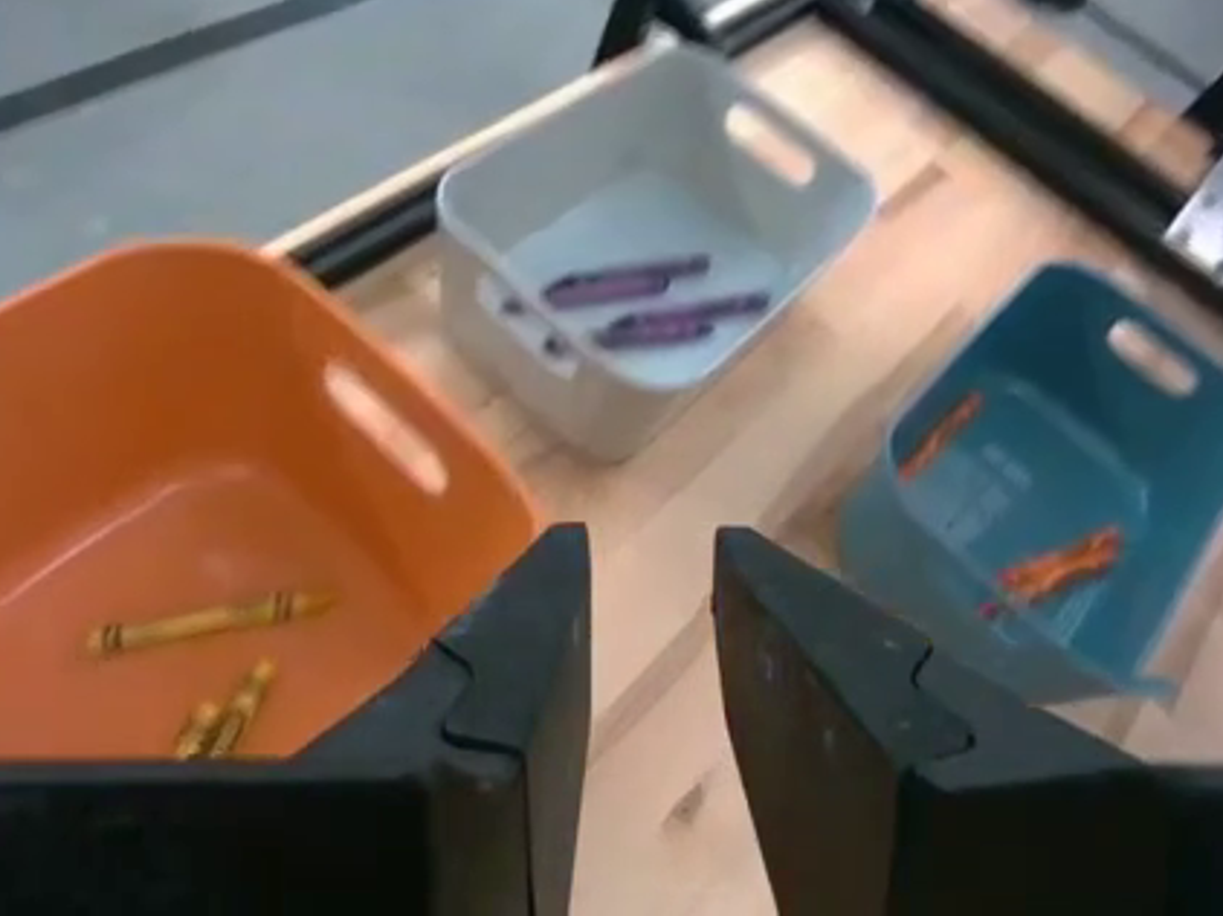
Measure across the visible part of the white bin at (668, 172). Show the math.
Physical size ≈ 15.8 cm
Edges: (527, 127), (747, 347)
Size in the image = √((747 - 527)² + (347 - 127)²) = 311 px
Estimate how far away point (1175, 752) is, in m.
0.42
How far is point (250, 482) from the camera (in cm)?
38.8
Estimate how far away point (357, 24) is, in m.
1.85
